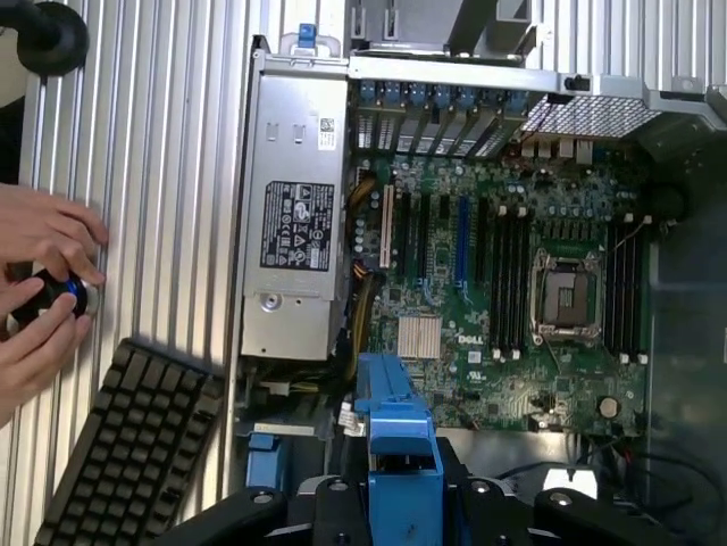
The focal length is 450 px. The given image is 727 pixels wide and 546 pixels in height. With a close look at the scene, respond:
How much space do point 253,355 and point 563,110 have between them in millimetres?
323

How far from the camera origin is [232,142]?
0.50 meters

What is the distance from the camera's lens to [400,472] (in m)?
0.11

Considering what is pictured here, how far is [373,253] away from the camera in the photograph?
475 millimetres

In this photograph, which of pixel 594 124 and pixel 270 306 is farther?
pixel 594 124

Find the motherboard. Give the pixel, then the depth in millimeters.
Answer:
[510,284], 478 millimeters

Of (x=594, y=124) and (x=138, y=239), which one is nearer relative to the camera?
(x=594, y=124)

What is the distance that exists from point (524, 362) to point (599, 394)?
0.291 feet

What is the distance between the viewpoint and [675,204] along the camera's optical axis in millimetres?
443

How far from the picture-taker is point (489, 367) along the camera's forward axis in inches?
18.69

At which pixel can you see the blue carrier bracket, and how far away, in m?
(395, 422), 0.116 m

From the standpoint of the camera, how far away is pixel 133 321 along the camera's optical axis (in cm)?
49.1

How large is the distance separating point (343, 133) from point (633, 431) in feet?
1.42

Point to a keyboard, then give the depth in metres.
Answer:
[132, 444], 0.451 metres

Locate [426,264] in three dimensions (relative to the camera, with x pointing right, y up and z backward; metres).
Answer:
(0.068, 0.015, -0.477)

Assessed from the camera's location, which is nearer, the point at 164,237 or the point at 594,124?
the point at 594,124

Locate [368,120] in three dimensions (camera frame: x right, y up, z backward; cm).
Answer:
(0.5, 14.0, -39.6)

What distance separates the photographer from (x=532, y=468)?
1.424 feet

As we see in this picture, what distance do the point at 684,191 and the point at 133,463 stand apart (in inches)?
24.28

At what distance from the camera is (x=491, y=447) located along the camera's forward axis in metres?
0.48
